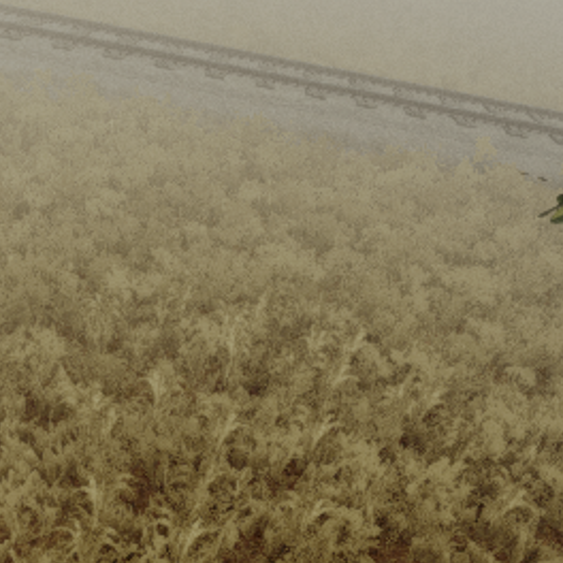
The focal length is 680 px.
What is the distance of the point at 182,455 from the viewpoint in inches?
211

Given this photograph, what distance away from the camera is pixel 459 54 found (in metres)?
24.8

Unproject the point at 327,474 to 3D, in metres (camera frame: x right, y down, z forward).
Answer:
(0.39, 1.71, 5.89)

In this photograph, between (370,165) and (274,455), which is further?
(370,165)

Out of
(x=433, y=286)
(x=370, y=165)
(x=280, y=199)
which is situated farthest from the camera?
(x=370, y=165)

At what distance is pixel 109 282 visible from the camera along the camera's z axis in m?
7.23

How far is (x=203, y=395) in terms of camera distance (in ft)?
20.2

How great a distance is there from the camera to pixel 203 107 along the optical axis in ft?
45.7

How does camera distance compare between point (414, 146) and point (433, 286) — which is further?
point (414, 146)

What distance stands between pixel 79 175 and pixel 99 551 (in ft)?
19.8

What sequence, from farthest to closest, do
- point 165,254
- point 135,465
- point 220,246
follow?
point 220,246, point 165,254, point 135,465

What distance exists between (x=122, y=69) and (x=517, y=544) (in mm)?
11999

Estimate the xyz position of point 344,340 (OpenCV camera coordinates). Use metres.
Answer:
(0.64, 0.66, 7.41)

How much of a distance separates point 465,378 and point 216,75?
30.7 feet

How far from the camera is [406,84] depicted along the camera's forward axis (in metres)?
17.1

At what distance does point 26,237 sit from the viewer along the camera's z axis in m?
8.30

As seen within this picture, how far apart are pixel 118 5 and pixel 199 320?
16.3m

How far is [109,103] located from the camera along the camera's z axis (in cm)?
1340

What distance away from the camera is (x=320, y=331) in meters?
7.24

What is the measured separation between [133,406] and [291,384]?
1.56 m

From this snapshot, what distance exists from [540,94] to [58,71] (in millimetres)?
13128
